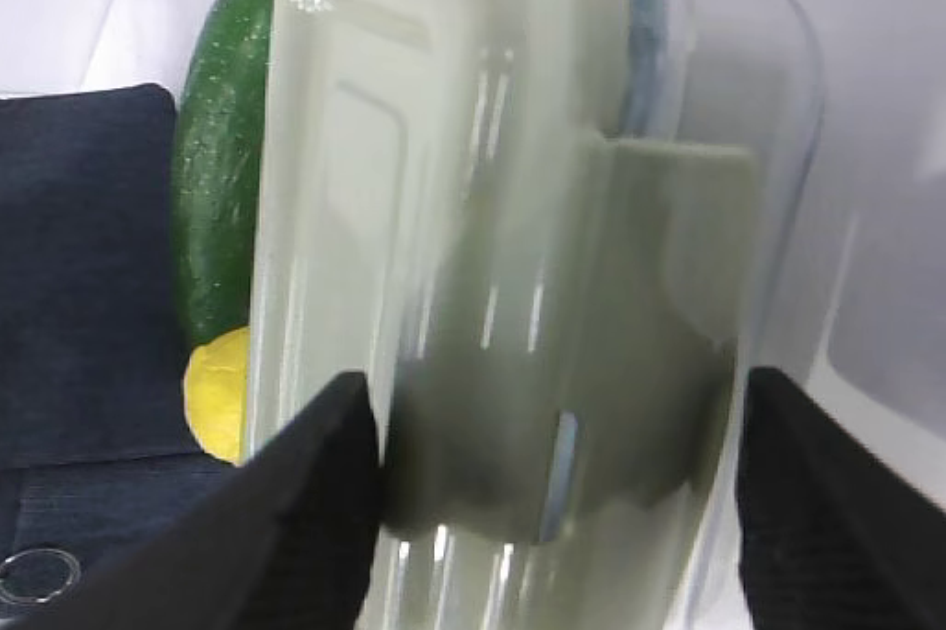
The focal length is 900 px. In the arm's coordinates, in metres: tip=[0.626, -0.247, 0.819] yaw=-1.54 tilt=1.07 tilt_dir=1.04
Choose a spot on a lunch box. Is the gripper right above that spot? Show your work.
Lunch box: pixel (505, 295)
Going straight down, the gripper lands at: (554, 431)
Error right in the picture ≈ 0.020 m, ignoring height (the point only appears left of the landing spot because of the viewpoint)
Error up in the picture ≈ 0.017 m
Picture right, in the arm's axes = (cos(yaw), sin(yaw)) = (cos(-1.54), sin(-1.54)) = (0.031, -1.000)
Picture up, in the arm's axes = (-sin(yaw), cos(yaw)) = (1.000, 0.031)
Move = error right · picture right + error up · picture up = 0.020 · (0.031, -1.000) + 0.017 · (1.000, 0.031) = (0.018, -0.019) m
New position = tip + move = (0.626, -0.247) + (0.018, -0.019) = (0.644, -0.266) m
Distance to move = √(0.018² + (-0.019)²) = 0.026 m
Lined up (within 0.02 m)? 0.026 ≥ 0.02, so no
